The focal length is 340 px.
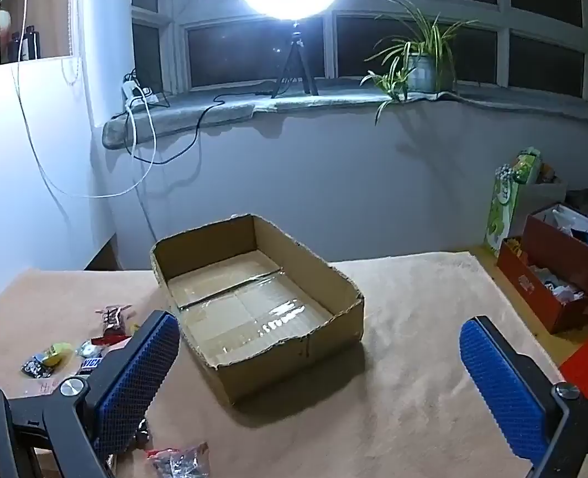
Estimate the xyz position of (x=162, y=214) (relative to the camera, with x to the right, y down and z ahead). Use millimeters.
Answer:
(-367, -64, 896)

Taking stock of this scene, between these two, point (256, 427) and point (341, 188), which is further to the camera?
point (341, 188)

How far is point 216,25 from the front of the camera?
131.7 cm

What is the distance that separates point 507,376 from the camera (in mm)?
72

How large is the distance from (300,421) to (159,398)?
142 millimetres

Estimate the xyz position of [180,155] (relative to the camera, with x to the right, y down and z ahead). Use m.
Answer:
(-0.291, -0.209, 0.819)

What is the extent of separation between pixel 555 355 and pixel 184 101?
1218 millimetres

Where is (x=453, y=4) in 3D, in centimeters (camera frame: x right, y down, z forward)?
(73.5, -109.7, 118.9)

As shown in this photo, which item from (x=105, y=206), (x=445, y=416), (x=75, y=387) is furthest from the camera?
(x=105, y=206)

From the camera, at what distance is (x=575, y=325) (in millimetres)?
571

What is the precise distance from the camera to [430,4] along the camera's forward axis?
1.20 meters

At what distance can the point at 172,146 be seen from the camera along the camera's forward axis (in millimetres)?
805

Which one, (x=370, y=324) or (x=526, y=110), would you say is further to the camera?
(x=526, y=110)

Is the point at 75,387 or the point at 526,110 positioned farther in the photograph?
the point at 526,110

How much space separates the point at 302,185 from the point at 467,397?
0.67 meters

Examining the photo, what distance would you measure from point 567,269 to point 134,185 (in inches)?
44.35

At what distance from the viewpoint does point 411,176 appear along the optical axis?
32.94 inches

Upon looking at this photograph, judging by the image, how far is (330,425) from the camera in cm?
26.7

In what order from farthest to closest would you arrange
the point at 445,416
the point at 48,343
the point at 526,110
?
1. the point at 526,110
2. the point at 48,343
3. the point at 445,416

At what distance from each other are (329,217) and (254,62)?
0.95 meters

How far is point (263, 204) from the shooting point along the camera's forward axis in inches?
34.54

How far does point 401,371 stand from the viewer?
311 mm

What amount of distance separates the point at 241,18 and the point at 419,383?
1.54 meters
